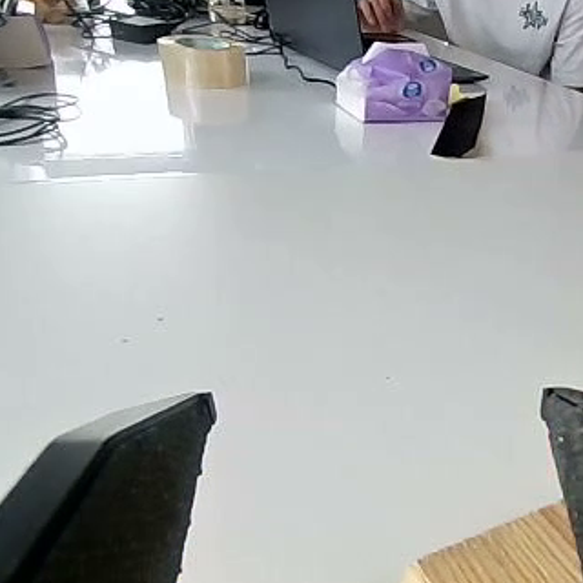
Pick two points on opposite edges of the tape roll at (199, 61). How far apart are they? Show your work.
True size: about 10.7 cm
Opposite edges: (163, 62), (245, 62)
Apparent size = 245 - 163 = 82 px
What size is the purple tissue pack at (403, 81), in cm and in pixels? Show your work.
True size: about 14.2 cm
Opposite edges: (336, 81), (450, 81)
Apparent size = 450 - 336 = 114 px
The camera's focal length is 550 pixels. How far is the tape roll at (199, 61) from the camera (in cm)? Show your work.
Depth = focal length * true size / apparent size = 550 * 10.7 / 82 = 71.8 cm
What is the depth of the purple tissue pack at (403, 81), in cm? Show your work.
Depth = focal length * true size / apparent size = 550 * 14.2 / 114 = 68.5 cm
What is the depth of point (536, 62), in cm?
105.3
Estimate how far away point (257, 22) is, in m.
1.078
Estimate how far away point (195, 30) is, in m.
1.010
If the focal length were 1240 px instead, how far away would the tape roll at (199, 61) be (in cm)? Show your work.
Depth = focal length * true size / apparent size = 1240 * 10.7 / 82 = 161.8 cm
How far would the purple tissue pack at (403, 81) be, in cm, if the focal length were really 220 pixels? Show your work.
Depth = focal length * true size / apparent size = 220 * 14.2 / 114 = 27.4 cm
